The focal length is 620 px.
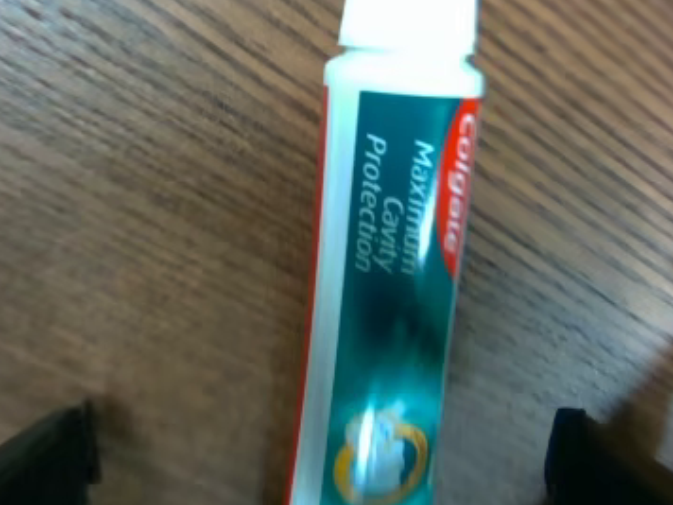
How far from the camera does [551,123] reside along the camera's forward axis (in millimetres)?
104

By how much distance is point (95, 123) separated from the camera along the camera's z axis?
92mm

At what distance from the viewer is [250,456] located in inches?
4.38

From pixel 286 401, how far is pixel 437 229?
45 mm

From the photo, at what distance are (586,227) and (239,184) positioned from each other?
62 mm

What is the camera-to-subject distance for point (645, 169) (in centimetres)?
10.9

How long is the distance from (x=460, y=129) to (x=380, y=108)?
0.036 ft

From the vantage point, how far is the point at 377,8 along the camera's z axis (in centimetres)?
8.4

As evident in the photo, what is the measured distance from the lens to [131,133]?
0.307ft

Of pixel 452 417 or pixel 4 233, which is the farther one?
pixel 452 417

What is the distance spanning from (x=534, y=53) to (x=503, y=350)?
0.052m

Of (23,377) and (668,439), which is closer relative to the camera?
(23,377)

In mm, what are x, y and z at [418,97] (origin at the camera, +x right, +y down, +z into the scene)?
(10, -20, 78)

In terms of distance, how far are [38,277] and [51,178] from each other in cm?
1.6

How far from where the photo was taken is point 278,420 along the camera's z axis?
110 mm

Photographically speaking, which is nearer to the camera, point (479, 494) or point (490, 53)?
point (490, 53)

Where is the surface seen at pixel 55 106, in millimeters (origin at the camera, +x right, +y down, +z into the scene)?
(-43, -22, 91)

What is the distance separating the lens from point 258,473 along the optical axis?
112 millimetres

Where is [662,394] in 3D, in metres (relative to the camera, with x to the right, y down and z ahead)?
(0.064, 0.028, 0.122)

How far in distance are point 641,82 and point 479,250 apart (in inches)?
1.57

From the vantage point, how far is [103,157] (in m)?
0.094
